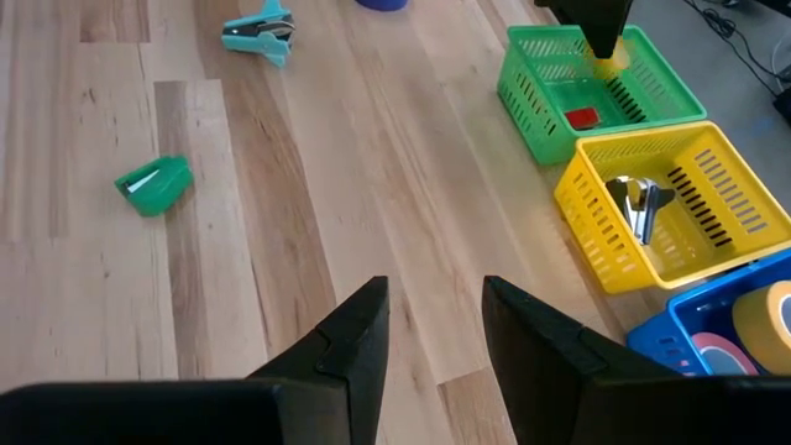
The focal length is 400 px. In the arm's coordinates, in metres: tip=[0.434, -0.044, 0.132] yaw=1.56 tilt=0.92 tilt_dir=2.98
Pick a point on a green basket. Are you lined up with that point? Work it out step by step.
Green basket: at (532, 94)
Where the gripper would land, going straight down: (374, 378)
Gap right in the picture ≈ 0.112 m
Gap up in the picture ≈ 0.208 m
Picture right, in the arm's axes = (cos(yaw), sin(yaw)) = (cos(1.56), sin(1.56)) = (0.011, 1.000)
Picture up, in the arm's axes = (-sin(yaw), cos(yaw)) = (-1.000, 0.011)
Move = gap right × picture right + gap up × picture up = 0.112 × (0.011, 1.000) + 0.208 × (-1.000, 0.011) = (-0.207, 0.114) m
New position = tip + move = (0.434, -0.044) + (-0.207, 0.114) = (0.227, 0.070) m
Distance to move = √((-0.207)² + 0.114²) = 0.236 m
Lined up (within 0.02 m)? 0.236 ≥ 0.02, so no
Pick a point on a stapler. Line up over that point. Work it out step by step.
Stapler: at (256, 35)
Where the gripper would land, going straight down: (374, 378)
Gap right in the picture ≈ -0.105 m
Gap up in the picture ≈ 0.241 m
Picture right, in the arm's axes = (cos(yaw), sin(yaw)) = (cos(1.56), sin(1.56)) = (0.011, 1.000)
Picture up, in the arm's axes = (-sin(yaw), cos(yaw)) = (-1.000, 0.011)
Move = gap right × picture right + gap up × picture up = -0.105 × (0.011, 1.000) + 0.241 × (-1.000, 0.011) = (-0.242, -0.102) m
New position = tip + move = (0.434, -0.044) + (-0.242, -0.102) = (0.192, -0.146) m
Distance to move = √((-0.242)² + (-0.102)²) = 0.263 m
Lined up before moving (within 0.02 m)? 0.263 ≥ 0.02, so no
